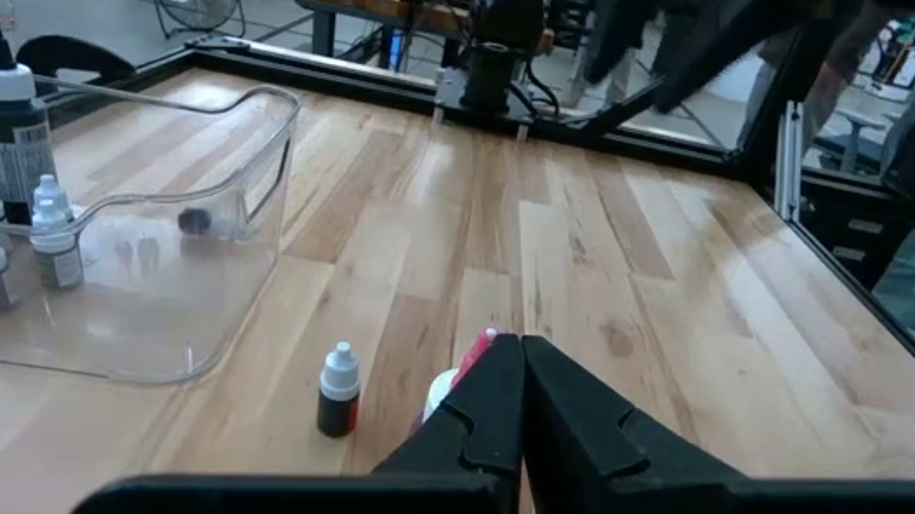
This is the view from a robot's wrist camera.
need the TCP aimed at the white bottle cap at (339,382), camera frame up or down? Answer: down
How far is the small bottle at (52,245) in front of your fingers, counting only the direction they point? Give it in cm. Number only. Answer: 16.0
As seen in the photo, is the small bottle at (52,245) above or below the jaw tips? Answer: above
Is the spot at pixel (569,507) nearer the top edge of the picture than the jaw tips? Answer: no
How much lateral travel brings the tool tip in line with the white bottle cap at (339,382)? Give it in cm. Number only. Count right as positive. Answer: -7.3
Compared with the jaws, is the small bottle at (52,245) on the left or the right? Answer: left
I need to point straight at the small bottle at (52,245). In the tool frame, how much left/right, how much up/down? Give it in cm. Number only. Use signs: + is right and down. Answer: (-21.6, 2.6)
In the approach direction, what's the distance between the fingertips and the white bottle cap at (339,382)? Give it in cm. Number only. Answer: 12.6
